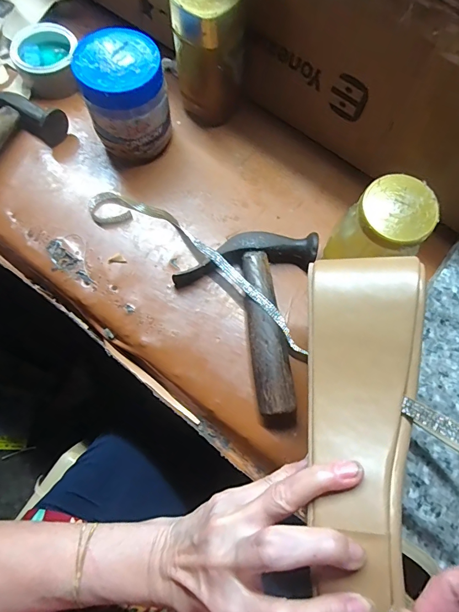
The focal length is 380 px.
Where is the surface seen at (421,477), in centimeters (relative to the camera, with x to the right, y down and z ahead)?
(14.3, 12.7, 28.0)

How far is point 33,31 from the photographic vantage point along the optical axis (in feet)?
1.32

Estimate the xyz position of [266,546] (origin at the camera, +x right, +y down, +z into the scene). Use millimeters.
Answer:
(17, 112, 176)

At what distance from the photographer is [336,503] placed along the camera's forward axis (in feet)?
0.66

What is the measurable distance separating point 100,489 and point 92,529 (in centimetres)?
16.2

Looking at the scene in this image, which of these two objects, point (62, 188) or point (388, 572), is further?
point (62, 188)

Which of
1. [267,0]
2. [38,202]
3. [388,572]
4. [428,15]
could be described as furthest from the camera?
[38,202]

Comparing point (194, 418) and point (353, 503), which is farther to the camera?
point (194, 418)

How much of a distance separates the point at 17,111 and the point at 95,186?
11.1cm

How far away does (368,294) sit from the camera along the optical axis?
231 mm

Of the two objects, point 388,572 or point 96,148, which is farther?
point 96,148

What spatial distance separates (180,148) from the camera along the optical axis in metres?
0.40

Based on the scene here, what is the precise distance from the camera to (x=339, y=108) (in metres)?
0.36

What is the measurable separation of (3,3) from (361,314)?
0.51m

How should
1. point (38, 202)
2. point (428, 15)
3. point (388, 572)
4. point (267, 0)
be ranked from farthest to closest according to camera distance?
point (38, 202) > point (267, 0) > point (428, 15) > point (388, 572)

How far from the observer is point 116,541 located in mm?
255

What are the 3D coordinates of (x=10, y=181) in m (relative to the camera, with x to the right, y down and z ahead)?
(-0.220, -0.125, 0.379)

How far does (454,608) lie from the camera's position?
0.17 metres

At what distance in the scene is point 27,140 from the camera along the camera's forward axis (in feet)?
1.29

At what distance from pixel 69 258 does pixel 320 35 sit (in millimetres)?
294

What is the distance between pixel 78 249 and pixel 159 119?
0.476 feet

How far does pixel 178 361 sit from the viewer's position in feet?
1.06

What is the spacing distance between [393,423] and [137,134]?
1.049 ft
